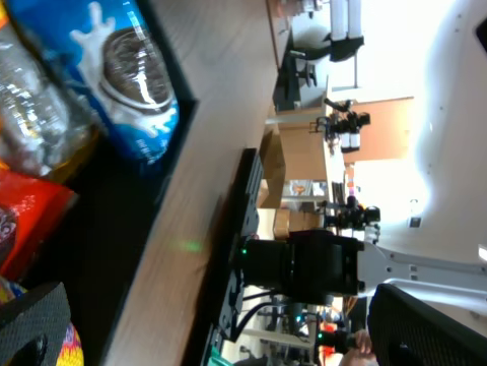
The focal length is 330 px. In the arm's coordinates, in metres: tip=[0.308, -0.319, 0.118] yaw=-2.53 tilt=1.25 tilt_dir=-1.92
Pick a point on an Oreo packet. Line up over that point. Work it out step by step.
Oreo packet: at (88, 36)
Going straight down, the gripper lands at: (3, 277)
Gap right in the image ≈ -0.001 m
Gap up in the image ≈ 0.091 m
Image right, in the arm's axes = (cos(yaw), sin(yaw)) = (cos(-2.53), sin(-2.53)) = (-0.819, -0.574)
Image up, in the arm's axes = (-sin(yaw), cos(yaw)) = (0.574, -0.819)
Move = gap right × image right + gap up × image up = -0.001 × (-0.819, -0.574) + 0.091 × (0.574, -0.819) = (0.053, -0.074) m
New position = tip + move = (0.308, -0.319) + (0.053, -0.074) = (0.361, -0.393) m
Length of the move = √(0.053² + (-0.074)²) = 0.091 m
Lined up already (within 0.02 m)? 0.091 ≥ 0.02, so no
